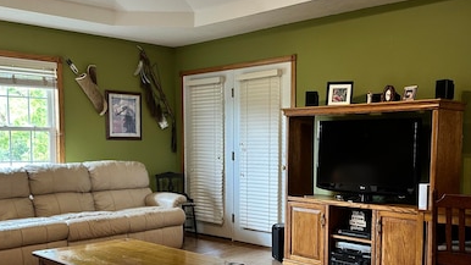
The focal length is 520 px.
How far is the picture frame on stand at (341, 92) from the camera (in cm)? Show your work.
Endpoints: (326, 93), (352, 93)
Physical size ≈ 24.8 cm
Size in the image = 352 - 326 = 26 px
Distance from the camera = focal length × physical size / size in the image = 520 × 24.8 / 26 = 496.0 cm
